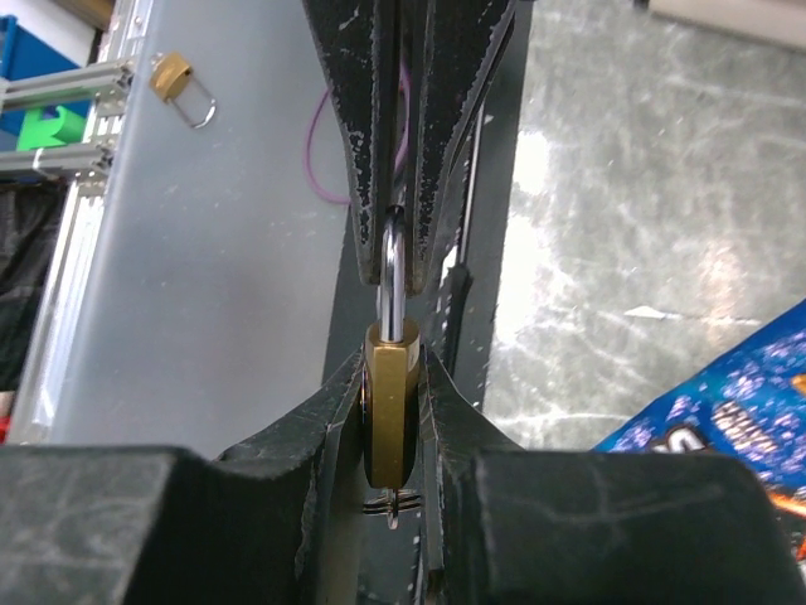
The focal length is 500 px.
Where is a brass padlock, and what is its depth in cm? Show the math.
Pixel: (393, 362)
Endpoints: (389, 488), (392, 343)
Size in pixels = √((392 - 389)² + (488 - 343)²) = 145 px
Real size ≈ 3.2 cm
Depth = focal length · real size / size in pixels = 500 · 3.2 / 145 = 11.0 cm
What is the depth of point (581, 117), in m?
0.42
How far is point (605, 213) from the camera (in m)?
0.40
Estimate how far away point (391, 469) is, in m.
0.10
